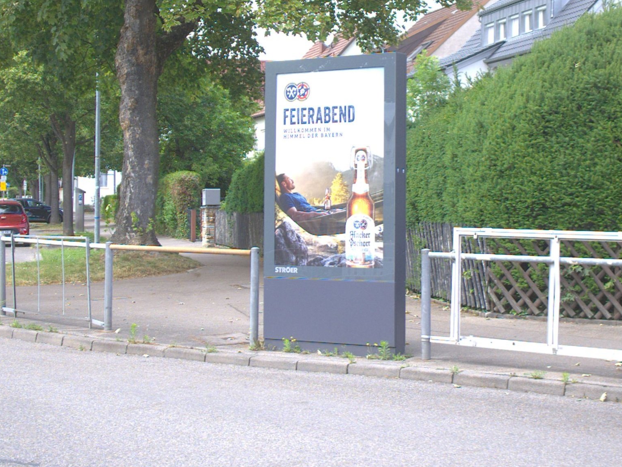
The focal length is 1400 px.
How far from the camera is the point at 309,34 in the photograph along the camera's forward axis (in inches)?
791

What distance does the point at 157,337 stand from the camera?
43.6ft

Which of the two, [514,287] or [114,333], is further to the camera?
[514,287]

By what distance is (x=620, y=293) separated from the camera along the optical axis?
14079mm

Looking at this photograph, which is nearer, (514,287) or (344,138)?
(344,138)

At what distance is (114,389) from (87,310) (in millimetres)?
5944

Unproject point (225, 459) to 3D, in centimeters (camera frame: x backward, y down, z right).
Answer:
(-809, 130, -50)

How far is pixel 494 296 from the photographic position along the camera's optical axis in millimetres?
14863

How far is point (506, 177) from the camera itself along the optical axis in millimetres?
14597

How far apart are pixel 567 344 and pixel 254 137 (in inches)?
1525

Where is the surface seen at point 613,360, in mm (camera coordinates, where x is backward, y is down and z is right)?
(-10608, 954, 2280)

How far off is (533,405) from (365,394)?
1292 millimetres

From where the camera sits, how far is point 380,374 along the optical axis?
37.7ft

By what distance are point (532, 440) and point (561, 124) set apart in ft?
20.3

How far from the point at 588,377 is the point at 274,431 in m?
2.93

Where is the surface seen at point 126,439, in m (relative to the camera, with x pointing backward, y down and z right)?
(-8.79, 1.29, -1.16)

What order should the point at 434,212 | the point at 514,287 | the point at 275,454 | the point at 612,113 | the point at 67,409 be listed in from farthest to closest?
the point at 434,212 → the point at 514,287 → the point at 612,113 → the point at 67,409 → the point at 275,454

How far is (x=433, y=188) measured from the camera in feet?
55.8

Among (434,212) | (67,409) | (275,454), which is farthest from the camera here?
(434,212)

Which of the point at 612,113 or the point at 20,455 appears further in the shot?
the point at 612,113

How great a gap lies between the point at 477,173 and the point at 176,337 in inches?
151

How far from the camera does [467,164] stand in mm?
15554

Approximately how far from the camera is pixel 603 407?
32.5 ft
